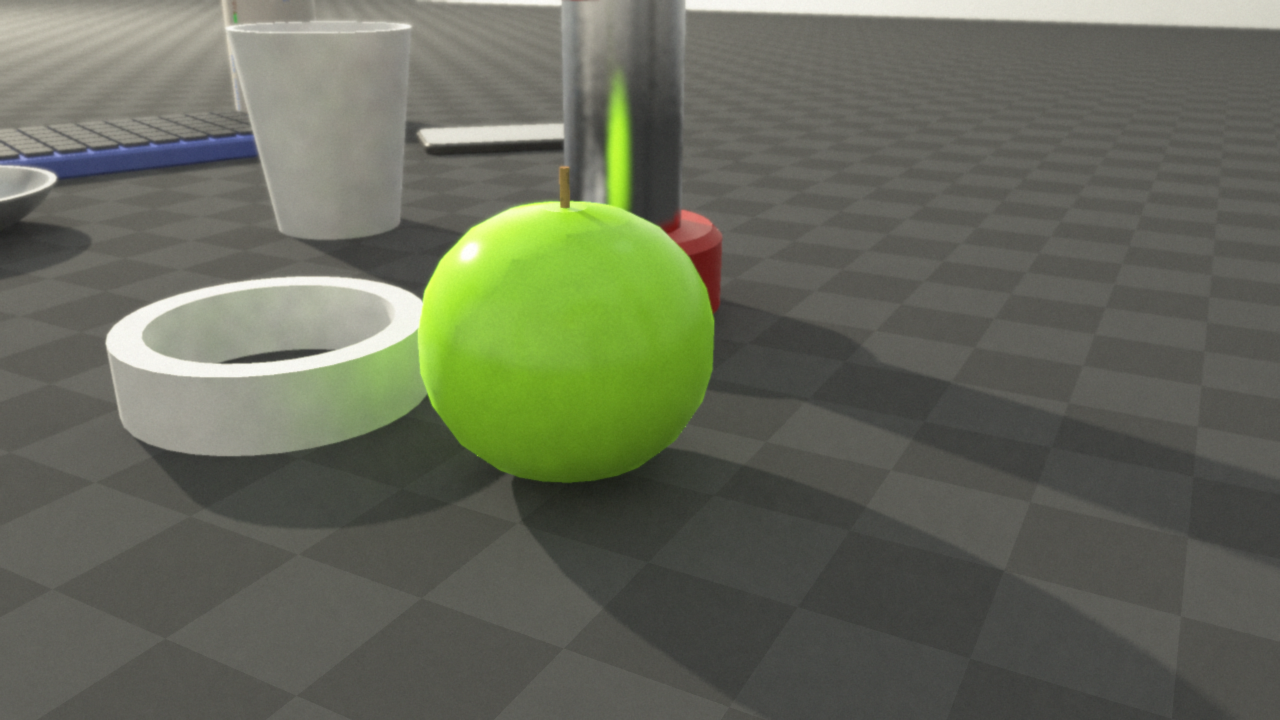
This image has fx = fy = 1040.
The cup at [327, 121] sits forty-nine centimetres from the camera.
The phone at [492, 139] sits seventy-five centimetres from the camera.
The point at [353, 413] sits thirty centimetres from the camera.
